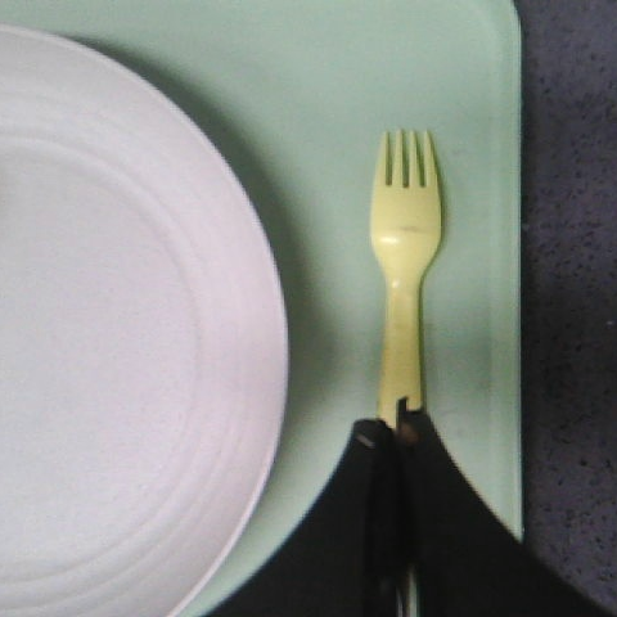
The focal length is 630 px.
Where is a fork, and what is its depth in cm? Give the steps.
Location: (406, 211)
Edge pixels: (406, 147), (406, 409)
Apparent span = 409 - 147 = 262 px
Physical span: about 9.7 cm
Depth = focal length * physical span / apparent span = 630 * 9.7 / 262 = 23.3 cm
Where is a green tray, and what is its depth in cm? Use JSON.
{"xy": [296, 86], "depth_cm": 23.9}
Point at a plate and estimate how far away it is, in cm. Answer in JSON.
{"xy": [133, 363], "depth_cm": 23.3}
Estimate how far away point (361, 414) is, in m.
0.232
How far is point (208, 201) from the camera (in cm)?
22.1
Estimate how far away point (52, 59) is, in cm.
21.2
